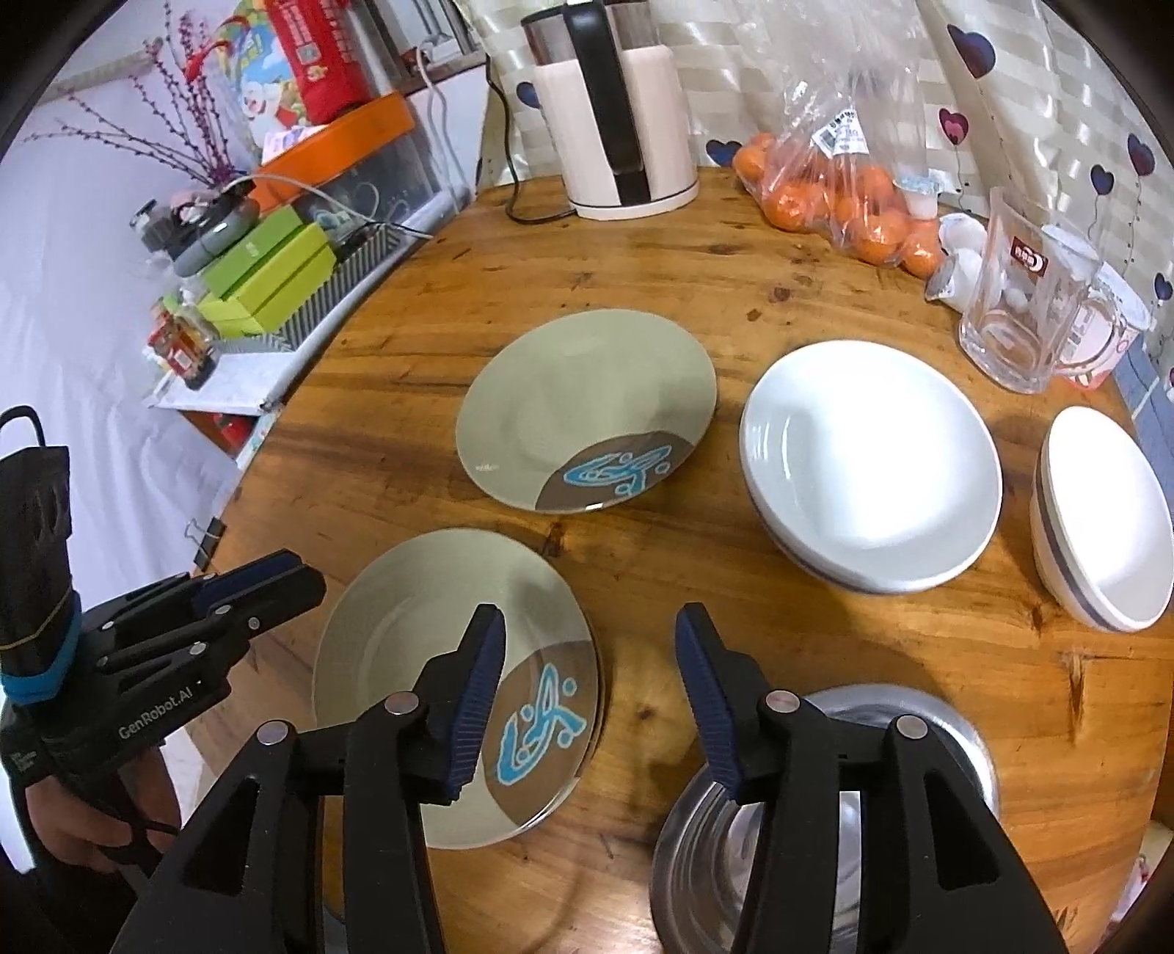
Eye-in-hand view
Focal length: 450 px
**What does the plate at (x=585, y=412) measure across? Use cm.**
Close to 14.8 cm.

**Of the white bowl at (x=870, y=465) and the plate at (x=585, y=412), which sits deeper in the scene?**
The more distant is the plate.

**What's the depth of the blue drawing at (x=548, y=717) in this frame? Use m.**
Its depth is about 0.164 m.

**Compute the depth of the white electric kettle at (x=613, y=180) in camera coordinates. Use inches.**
It's about 13.8 in away.

